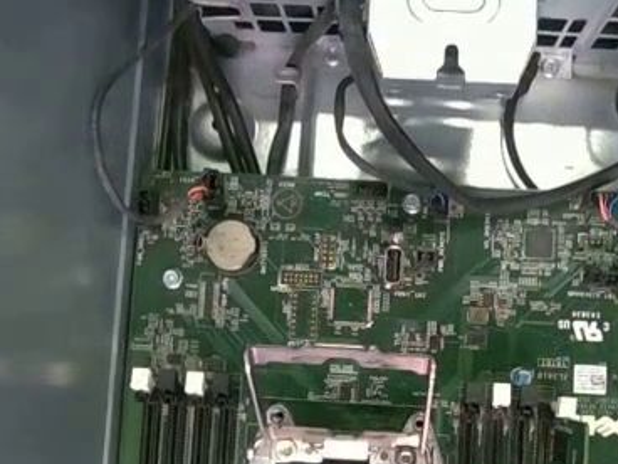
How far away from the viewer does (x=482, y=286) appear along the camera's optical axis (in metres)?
0.259

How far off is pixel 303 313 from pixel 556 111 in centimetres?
13.8

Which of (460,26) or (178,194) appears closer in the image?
(460,26)

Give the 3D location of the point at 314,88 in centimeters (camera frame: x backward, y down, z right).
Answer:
(-29.7, -6.1, 0.3)

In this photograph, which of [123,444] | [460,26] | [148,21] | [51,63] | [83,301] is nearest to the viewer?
[460,26]

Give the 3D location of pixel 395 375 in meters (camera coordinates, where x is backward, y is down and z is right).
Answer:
(-0.258, 0.057, 0.034)

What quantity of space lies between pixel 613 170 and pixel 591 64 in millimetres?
61

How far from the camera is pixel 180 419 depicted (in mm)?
262

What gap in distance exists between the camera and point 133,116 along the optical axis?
280mm

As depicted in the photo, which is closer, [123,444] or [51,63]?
[51,63]

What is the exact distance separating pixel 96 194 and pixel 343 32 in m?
0.106

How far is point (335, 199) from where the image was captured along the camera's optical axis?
0.898 ft

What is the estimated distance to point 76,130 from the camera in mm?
234

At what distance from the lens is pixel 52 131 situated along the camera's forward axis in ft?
0.717

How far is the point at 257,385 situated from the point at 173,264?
6.0 centimetres

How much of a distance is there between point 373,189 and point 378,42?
0.276ft

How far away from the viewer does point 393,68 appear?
7.62 inches

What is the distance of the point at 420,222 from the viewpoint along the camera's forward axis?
267mm

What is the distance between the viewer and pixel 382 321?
0.860ft

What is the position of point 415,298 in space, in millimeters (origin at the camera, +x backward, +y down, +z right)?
(-262, 26, 43)

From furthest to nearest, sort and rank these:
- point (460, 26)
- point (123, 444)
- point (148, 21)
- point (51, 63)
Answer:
point (148, 21) → point (123, 444) → point (51, 63) → point (460, 26)

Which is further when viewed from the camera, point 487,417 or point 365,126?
point 365,126

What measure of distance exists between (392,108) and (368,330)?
0.097 m
